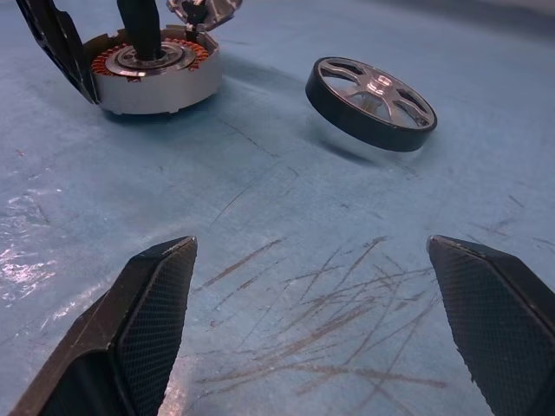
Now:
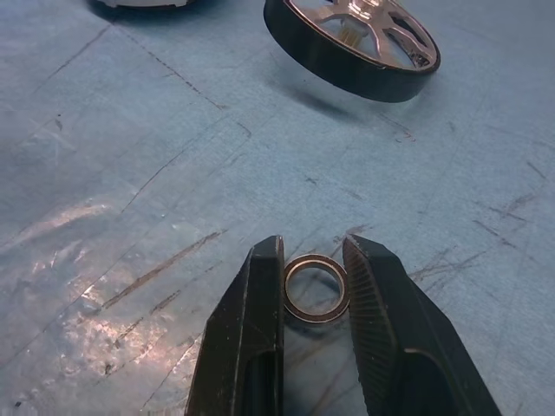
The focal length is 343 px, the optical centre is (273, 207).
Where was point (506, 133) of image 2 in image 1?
[492, 174]
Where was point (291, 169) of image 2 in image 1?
[329, 198]
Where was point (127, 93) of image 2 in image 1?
[205, 146]
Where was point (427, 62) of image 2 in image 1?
[428, 123]
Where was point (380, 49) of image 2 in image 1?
[392, 115]
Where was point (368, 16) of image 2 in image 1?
[381, 93]
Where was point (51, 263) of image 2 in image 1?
hidden
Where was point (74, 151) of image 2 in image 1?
[172, 185]
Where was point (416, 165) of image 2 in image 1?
[423, 197]
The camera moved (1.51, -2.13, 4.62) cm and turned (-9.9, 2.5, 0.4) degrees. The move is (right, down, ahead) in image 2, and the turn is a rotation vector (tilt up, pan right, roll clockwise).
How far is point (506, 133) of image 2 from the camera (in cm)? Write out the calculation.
In image 1: (492, 174)
Lens distortion: small
Corrected for the turn = (492, 174) rotated by (9.9, -2.5, -0.4) degrees = (478, 113)
Disparity in x = 478 - 506 = -28 px
Pixels from centre = 478 - 273 = 205 px
Depth = (focal length * move right - pixels from centre * move ahead) / disparity = (343 * 1.51 - 205 * 4.62) / (-28) = (517.93 - 947.1) / (-28) = -429.17 / (-28) = 15.3 cm
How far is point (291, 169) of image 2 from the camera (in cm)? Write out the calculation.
In image 1: (329, 198)
Lens distortion: small
Corrected for the turn = (329, 198) rotated by (9.9, -2.5, -0.4) degrees = (314, 138)
Disparity in y = 138 - 169 = -31 px
Pixels from centre = 138 - 207 = -69 px
Depth = (focal length * move down - pixels from centre * move ahead) / disparity = (343 * (-2.13) - (-69) * 4.62) / (-31) = (-730.59 - (-318.78)) / (-31) = -411.81 / (-31) = 13.3 cm
